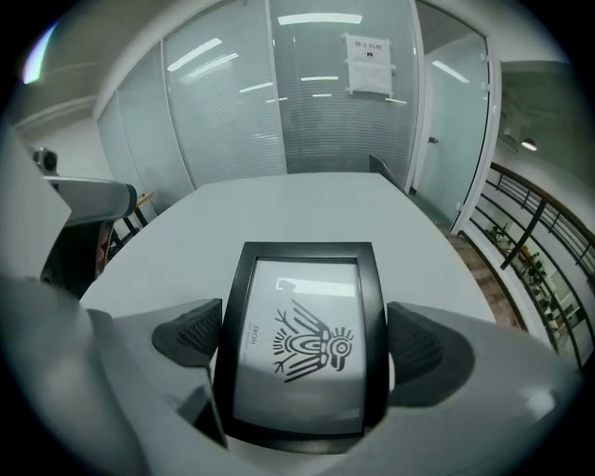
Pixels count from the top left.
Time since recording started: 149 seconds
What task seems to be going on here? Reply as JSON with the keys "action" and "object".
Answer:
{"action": "gripping or handling", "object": "black-framed picture"}
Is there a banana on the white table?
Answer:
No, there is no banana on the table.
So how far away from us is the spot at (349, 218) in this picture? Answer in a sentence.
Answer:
The scene depth at the spot at (349, 218) is 0.330 metres.
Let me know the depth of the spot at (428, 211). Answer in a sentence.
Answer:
Judging by eye, the spot at (428, 211) is 1.833 metres from the camera.
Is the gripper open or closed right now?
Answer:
The gripper is partly open, with its two fingers on either side of a framed picture.
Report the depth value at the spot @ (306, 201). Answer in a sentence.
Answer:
Relative to the camera, the spot @ (306, 201) sits at a depth of 0.412 metres.
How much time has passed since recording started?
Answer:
149 seconds have passed since recording started.
